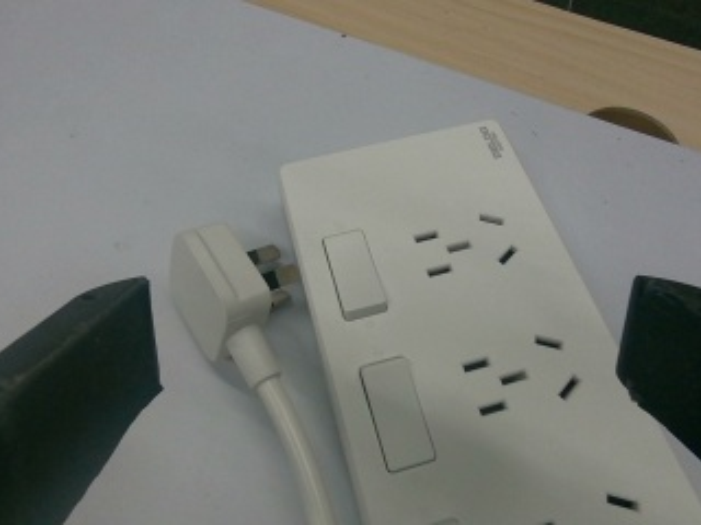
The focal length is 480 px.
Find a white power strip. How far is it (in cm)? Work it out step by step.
Pixel: (489, 337)
Endpoints: (328, 386), (600, 318)
Size in pixels = √((600 − 328)² + (386 − 318)²) = 280 px
Actual size ≈ 8.4 cm
Depth = focal length × actual size ÷ size in pixels = 480 × 8.4 ÷ 280 = 14.4 cm
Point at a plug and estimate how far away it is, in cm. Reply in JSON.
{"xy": [222, 287], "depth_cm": 13.7}
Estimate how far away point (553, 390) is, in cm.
13.4
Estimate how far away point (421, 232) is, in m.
0.156
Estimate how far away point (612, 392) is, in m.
0.133
